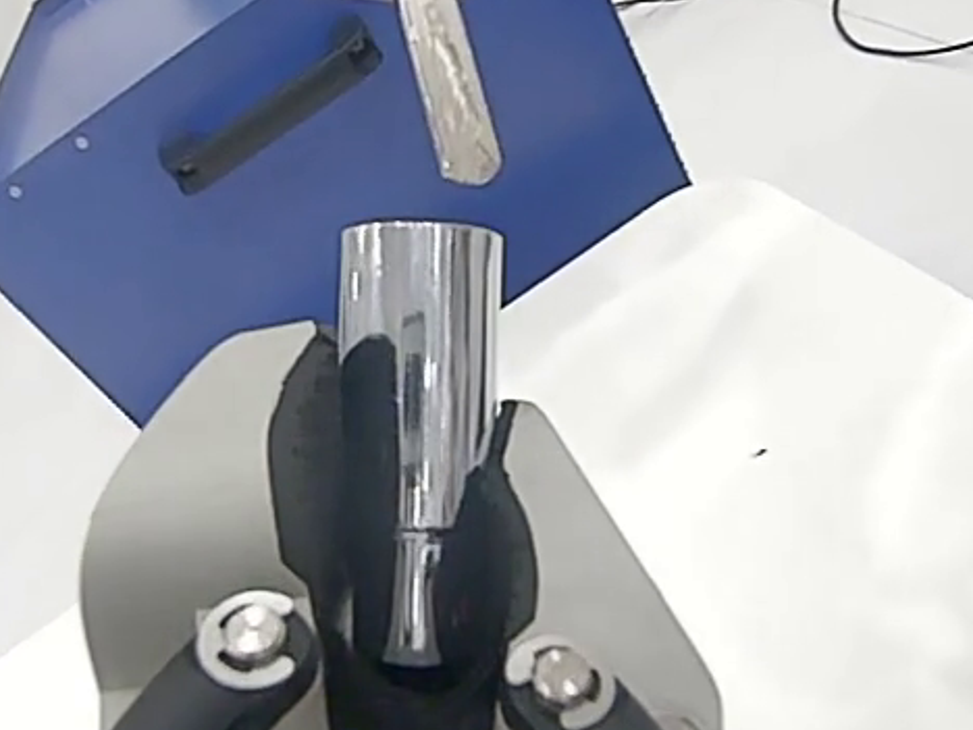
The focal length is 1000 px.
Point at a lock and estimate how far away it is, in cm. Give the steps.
Pixel: (416, 398)
Endpoints: (408, 654), (423, 221)
Size in pixels = sqrt((423 - 408)^2 + (654 - 221)^2) = 433 px
True size: about 4.8 cm
Distance = focal length * true size / size in pixels = 1000 * 4.8 / 433 = 11.1 cm
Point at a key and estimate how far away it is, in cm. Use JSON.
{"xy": [443, 71], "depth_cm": 12.6}
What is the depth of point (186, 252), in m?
0.621
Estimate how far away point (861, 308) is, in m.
0.462
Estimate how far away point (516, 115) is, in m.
0.616
